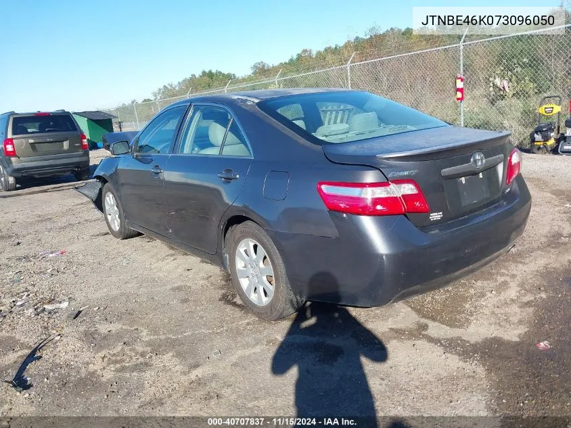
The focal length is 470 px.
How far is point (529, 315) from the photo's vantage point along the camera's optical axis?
3193 millimetres

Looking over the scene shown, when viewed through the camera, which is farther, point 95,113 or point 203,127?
point 95,113

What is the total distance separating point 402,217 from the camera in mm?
2655

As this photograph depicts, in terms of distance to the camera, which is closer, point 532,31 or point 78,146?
point 532,31

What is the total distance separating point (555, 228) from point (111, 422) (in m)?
4.54

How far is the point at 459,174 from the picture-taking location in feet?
9.36

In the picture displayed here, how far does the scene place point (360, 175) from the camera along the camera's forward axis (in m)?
2.64

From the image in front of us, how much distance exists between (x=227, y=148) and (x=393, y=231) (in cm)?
158

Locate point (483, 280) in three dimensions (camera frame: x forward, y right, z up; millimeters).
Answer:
(3804, 1592, -539)

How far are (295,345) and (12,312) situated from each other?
98.9 inches

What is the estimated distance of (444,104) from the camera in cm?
1208

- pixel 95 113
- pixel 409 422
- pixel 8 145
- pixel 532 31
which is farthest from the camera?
pixel 95 113

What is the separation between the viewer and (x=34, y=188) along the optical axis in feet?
37.8

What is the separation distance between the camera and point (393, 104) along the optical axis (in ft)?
13.4

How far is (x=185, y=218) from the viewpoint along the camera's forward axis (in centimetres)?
402

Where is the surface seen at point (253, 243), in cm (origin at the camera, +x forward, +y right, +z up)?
(332, -23, -20)

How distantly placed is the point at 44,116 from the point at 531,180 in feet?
33.3

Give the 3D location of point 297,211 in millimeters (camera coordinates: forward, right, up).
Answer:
(2873, 72, 12)

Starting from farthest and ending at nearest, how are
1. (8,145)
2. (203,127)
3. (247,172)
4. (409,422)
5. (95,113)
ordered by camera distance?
(95,113), (8,145), (203,127), (247,172), (409,422)

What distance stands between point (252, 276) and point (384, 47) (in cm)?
1568

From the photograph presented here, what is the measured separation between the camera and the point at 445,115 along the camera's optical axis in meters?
11.8

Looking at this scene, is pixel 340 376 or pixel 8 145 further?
pixel 8 145

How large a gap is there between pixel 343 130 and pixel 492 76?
10.2 metres
